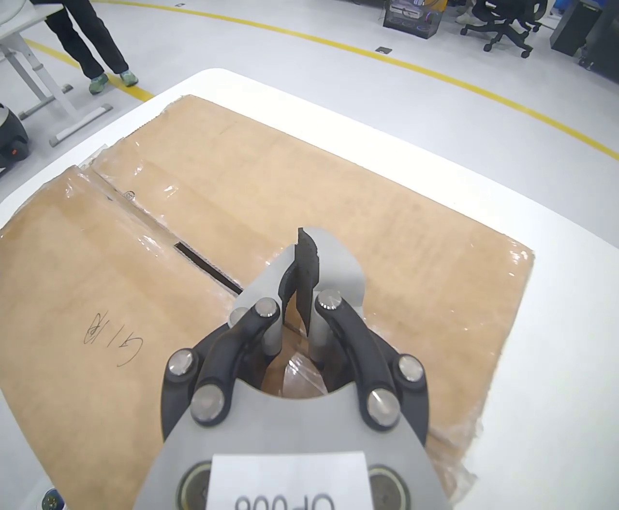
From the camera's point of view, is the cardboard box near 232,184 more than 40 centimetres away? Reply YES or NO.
NO
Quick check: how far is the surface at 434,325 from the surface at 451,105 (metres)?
About 1.955 metres apart.
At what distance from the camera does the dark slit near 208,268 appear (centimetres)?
I'd estimate 13.7 centimetres.
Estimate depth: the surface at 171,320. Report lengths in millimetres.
About 121 millimetres.
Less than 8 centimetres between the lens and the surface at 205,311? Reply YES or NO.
NO
